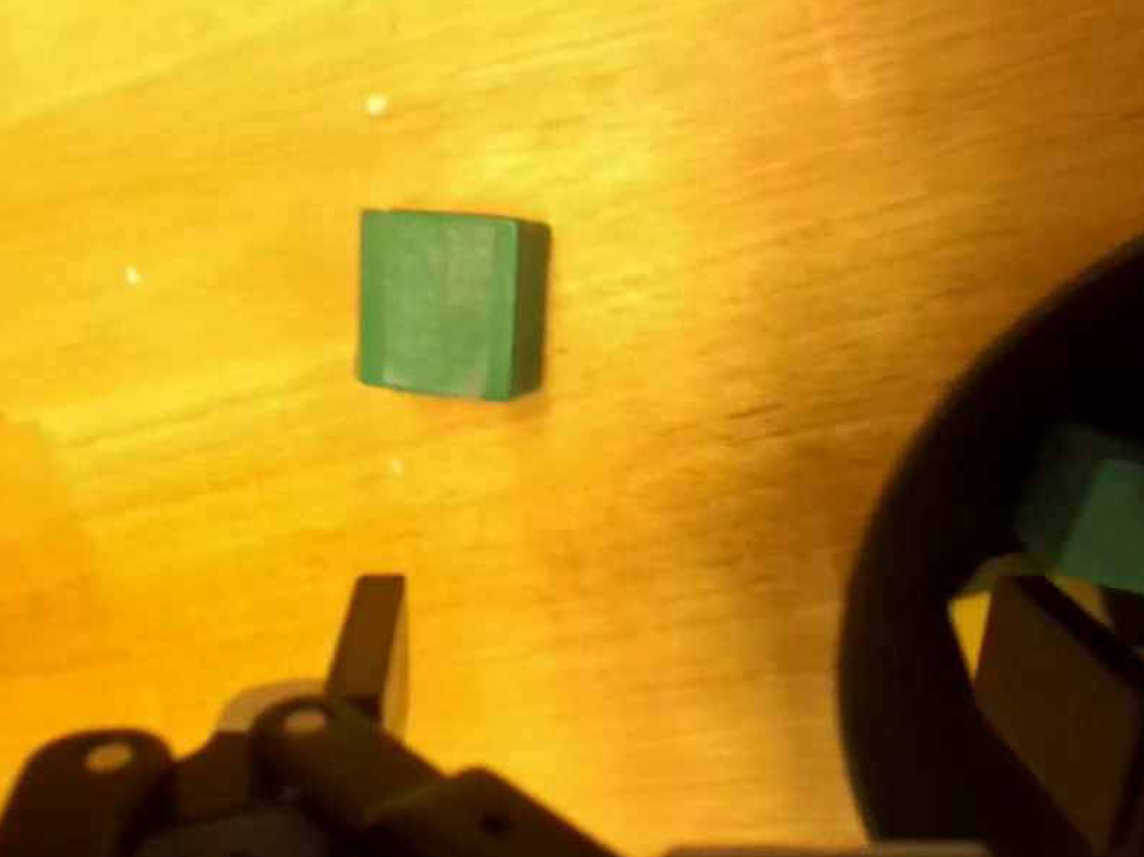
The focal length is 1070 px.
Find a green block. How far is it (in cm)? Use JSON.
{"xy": [454, 268], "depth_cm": 23.4}
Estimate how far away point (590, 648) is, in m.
0.276
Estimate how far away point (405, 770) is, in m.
0.104
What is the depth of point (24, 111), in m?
0.287
